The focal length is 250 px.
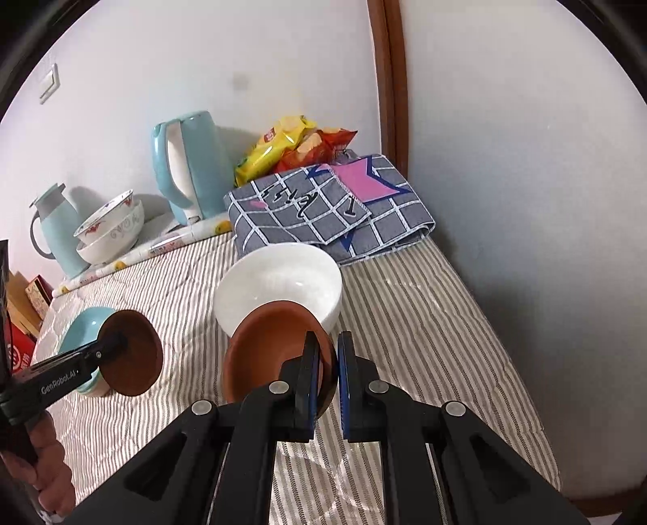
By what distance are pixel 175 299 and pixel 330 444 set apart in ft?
0.92

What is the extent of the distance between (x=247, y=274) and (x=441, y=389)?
0.741 ft

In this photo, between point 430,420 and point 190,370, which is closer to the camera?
point 430,420

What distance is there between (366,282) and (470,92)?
33.6 cm

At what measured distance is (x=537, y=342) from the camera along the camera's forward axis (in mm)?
266

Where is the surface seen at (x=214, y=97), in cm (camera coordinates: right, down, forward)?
(-24.0, -37.4, 38.5)

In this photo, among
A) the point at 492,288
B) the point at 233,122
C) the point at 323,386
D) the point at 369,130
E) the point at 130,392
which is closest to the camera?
the point at 323,386

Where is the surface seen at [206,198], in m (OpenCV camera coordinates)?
(-0.214, -0.136, 0.387)

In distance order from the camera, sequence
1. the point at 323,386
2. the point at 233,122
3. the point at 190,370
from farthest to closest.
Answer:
the point at 233,122 → the point at 190,370 → the point at 323,386

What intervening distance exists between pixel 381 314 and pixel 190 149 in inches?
15.29

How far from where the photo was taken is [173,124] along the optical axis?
0.28 meters

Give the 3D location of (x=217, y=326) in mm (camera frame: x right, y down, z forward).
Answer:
(-131, 60, 270)

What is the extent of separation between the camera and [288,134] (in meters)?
0.39

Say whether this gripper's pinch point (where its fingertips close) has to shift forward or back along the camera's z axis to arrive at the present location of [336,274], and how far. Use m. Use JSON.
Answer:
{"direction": "forward", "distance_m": 0.099}

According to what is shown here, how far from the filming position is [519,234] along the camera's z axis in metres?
0.28

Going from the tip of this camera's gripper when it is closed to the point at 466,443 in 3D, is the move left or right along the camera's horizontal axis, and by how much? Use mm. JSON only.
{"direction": "right", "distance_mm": 36}

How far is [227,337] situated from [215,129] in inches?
14.25

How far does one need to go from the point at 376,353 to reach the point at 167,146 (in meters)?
0.40

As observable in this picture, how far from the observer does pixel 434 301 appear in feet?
0.87

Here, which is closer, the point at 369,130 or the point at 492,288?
the point at 492,288

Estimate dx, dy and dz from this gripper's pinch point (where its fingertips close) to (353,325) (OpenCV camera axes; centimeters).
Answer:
(2.5, 1.6, 12.6)

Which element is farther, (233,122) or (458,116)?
(233,122)

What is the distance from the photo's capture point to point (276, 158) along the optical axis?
1.361 ft

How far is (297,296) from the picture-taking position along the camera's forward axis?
10.31 inches

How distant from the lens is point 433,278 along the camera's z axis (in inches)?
11.28

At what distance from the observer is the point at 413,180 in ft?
1.79

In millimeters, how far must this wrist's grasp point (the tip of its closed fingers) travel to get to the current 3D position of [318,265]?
130
